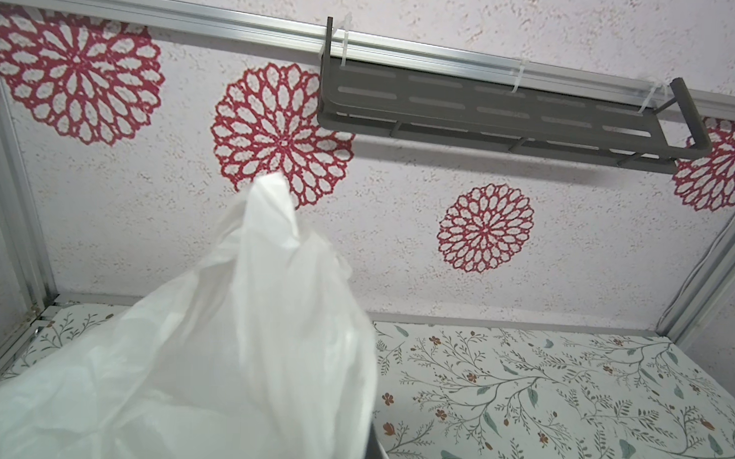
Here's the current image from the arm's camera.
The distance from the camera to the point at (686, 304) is 73.5 cm.
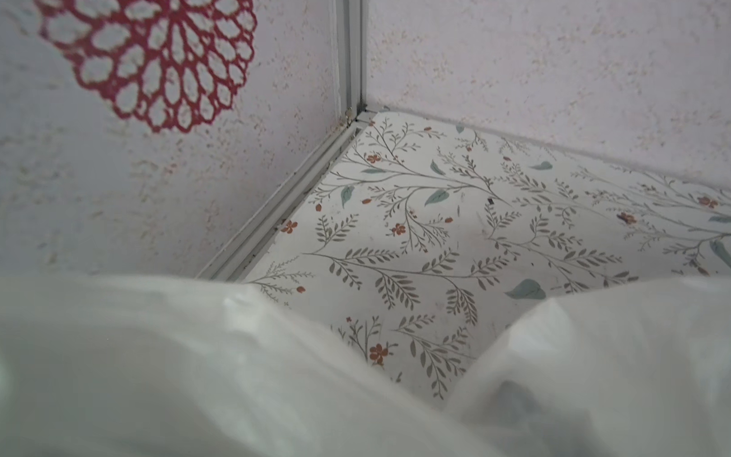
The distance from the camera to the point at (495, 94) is 40.3 cm.
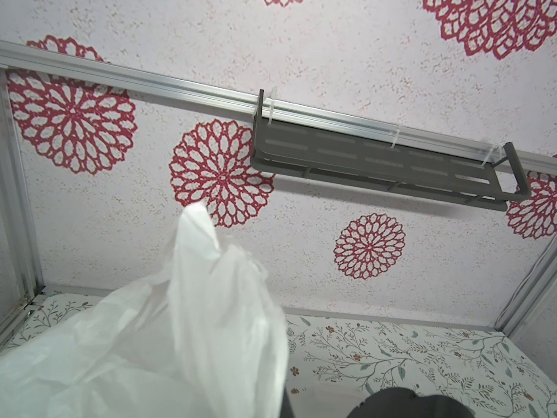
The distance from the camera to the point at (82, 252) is 54.4 cm.
